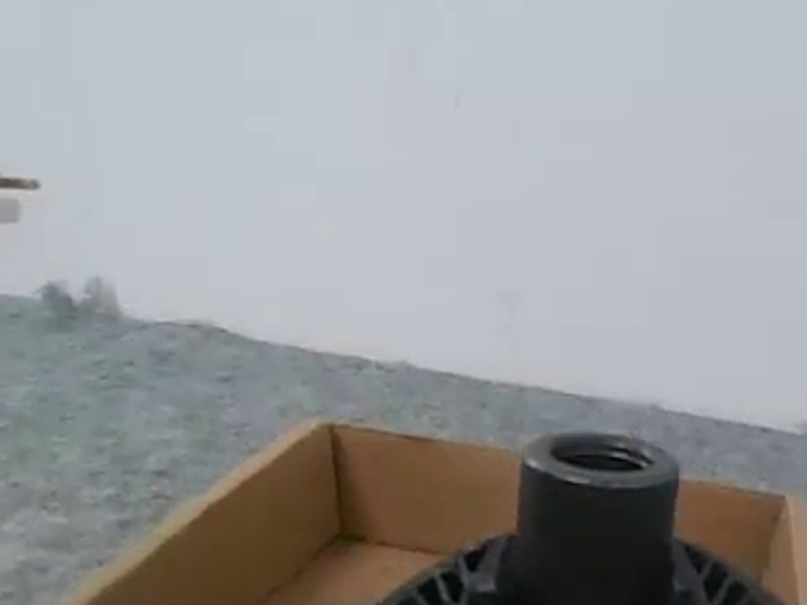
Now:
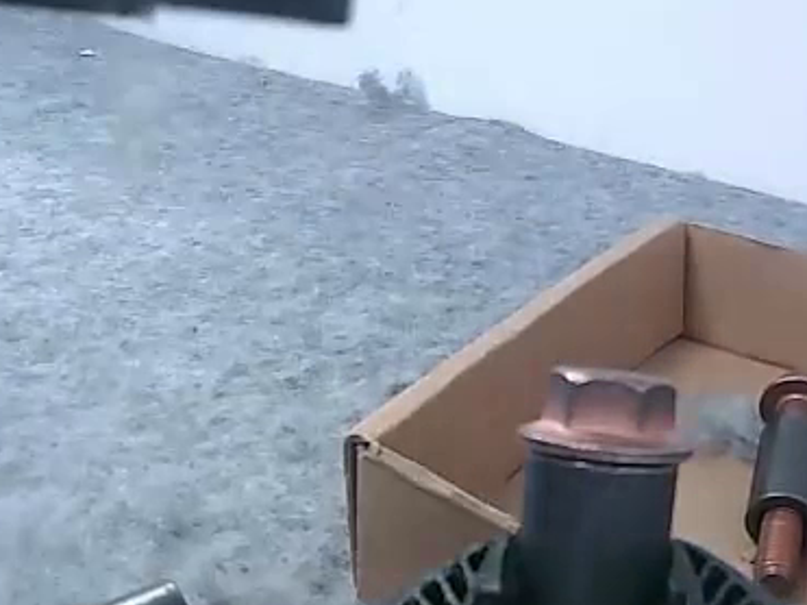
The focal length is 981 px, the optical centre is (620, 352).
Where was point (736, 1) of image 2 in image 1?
[423, 202]
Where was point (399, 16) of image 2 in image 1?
[84, 226]
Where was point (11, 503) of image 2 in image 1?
out of view
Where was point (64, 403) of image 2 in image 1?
out of view
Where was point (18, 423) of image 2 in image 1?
out of view
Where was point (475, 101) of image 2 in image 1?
[171, 305]
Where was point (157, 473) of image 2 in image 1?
out of view
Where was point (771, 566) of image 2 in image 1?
out of view
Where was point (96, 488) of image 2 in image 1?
out of view
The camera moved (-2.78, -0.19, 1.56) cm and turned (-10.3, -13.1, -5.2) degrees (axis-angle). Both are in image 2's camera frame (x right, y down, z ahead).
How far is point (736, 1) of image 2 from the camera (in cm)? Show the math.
Same point in image 1: (423, 202)
Lens distortion: small
Corrected for the turn = (423, 202) rotated by (10.3, 13.1, 5.2) degrees = (669, 11)
Shift in x = 669 - 736 = -67 px
Pixels from centre = 669 - 620 = 49 px
Depth = (focal length × move right - pixels from centre × move ahead) / shift = (981 × (-2.78) - 49 × 1.56) / (-67) = (-2727.18 - 76.44) / (-67) = -2803.62 / (-67) = 41.8 cm
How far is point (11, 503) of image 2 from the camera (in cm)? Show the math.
Same point in image 1: out of view, so can't triangulate
Depth ≈ 24.3 cm
